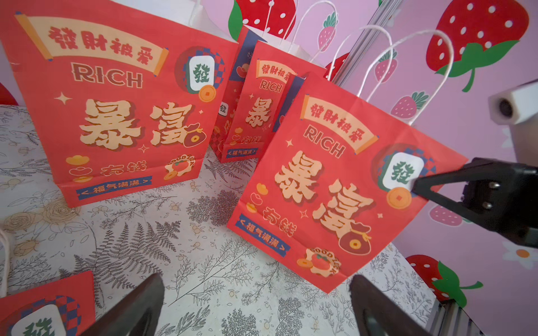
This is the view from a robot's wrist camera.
In the image from the wrist camera, what shift lines the gripper up on the bag at (x=122, y=76)?
Answer:
Left by 14.8cm; up by 8.5cm.
With depth held fixed, what translation aligns the gripper with the red paper at (x=273, y=64)?
Answer:
Right by 2.1cm; up by 10.1cm.
Determine if the end effector, advanced 70cm along its pointing direction, would still be short of the red paper at (x=273, y=64).
Answer:
No.
Moving forward 30cm along where it's aimed, does the hand stay short of the bag at (x=122, y=76)?
Answer:
No.
